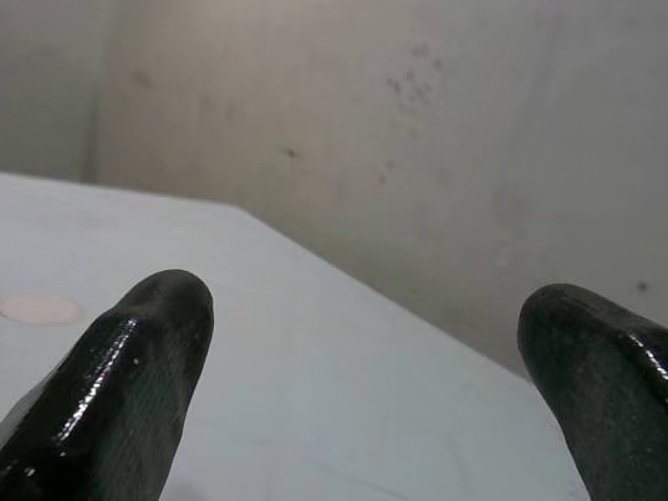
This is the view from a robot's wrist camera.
### Find the depth of pixel (361, 93). Tell me briefly.
The distance between the lens and pixel (361, 93) is 81.5 cm.

### Figure out the depth difference between pixel (350, 134) and the closer pixel (27, 290)
Use a full sentence.
The offset in depth of pixel (350, 134) relative to pixel (27, 290) is 46.6 cm.

### Camera distance of pixel (421, 404)? Use a full sentence.
From where the picture was taken, pixel (421, 404) is about 36.6 cm away.

### In the actual world, pixel (361, 93) is how far from pixel (27, 290)? Use a full sentence.
The actual distance between pixel (361, 93) and pixel (27, 290) is close to 59.9 cm.

### Which is nearer in depth, pixel (613, 419) or pixel (439, 127)? Use a full sentence.
Of pixel (613, 419) and pixel (439, 127), nearest the camera position is pixel (613, 419).

